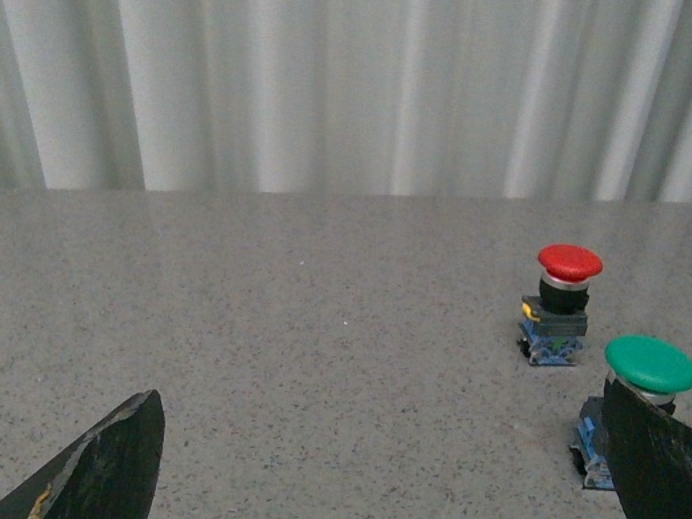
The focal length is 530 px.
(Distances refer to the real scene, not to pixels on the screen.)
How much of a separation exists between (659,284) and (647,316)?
0.066 metres

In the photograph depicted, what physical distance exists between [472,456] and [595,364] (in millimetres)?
134

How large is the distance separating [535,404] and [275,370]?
0.545ft

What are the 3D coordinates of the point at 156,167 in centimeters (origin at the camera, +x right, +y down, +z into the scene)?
(-23.0, -11.2, 64.5)

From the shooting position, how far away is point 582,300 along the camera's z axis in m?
0.343

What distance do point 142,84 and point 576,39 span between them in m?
0.482

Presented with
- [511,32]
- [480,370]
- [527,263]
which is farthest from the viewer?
[511,32]

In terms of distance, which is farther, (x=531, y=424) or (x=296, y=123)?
(x=296, y=123)

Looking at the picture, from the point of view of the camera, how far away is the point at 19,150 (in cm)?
68.1

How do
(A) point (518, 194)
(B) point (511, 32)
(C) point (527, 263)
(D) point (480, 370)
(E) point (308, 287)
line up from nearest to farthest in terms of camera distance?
(D) point (480, 370) → (E) point (308, 287) → (C) point (527, 263) → (B) point (511, 32) → (A) point (518, 194)

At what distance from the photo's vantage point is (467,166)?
0.667m

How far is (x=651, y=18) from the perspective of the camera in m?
0.581

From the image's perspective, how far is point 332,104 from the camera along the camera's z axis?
641 millimetres

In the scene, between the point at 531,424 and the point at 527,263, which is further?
the point at 527,263

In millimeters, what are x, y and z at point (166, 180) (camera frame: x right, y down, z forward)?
(-223, -97, 656)

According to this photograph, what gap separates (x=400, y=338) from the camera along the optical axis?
1.274 ft

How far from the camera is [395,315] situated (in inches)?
16.33

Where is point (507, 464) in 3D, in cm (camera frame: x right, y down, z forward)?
(8.7, 11.1, 28.3)

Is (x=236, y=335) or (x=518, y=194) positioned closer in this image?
(x=236, y=335)

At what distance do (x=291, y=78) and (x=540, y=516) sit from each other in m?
0.514

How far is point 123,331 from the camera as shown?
1.262 ft

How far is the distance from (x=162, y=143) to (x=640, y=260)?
53.4cm

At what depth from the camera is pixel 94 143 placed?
65.9cm
